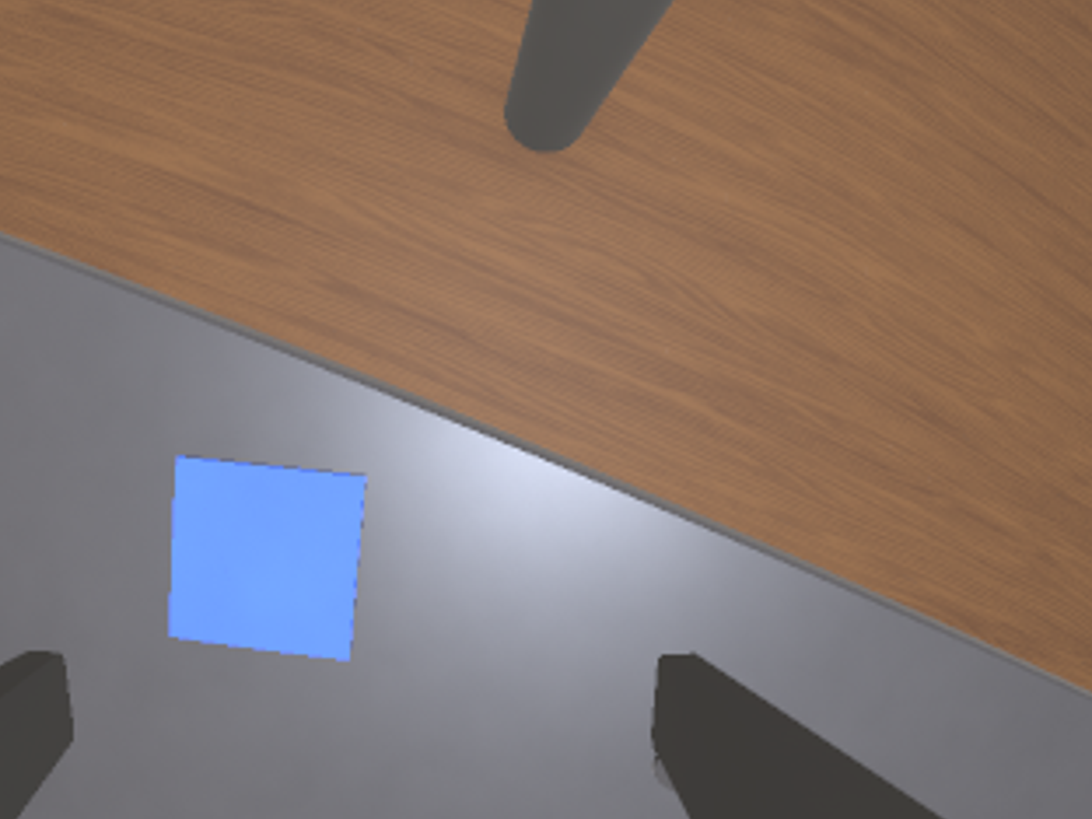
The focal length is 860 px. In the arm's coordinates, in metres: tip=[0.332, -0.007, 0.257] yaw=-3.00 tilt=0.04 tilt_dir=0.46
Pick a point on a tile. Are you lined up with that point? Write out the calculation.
Tile: at (264, 554)
Where the gripper would land: (401, 512)
Error right in the picture: about -0.049 m
Error up in the picture: about -0.014 m
Picture right, in the arm's axes = (cos(yaw), sin(yaw)) = (cos(-3.00), sin(-3.00)) = (-0.990, -0.141)
Picture up, in the arm's axes = (-sin(yaw), cos(yaw)) = (0.141, -0.990)
Move = error right * picture right + error up * picture up = -0.049 * (-0.990, -0.141) + (-0.014) * (0.141, -0.990) = (0.047, 0.021) m
Goal = tip + move = (0.332, -0.007) + (0.047, 0.021) = (0.379, 0.014) m
Distance to move = sqrt(0.047^2 + 0.021^2) = 0.051 m
Lined up (within 0.02 m)? 0.051 >= 0.02, so no
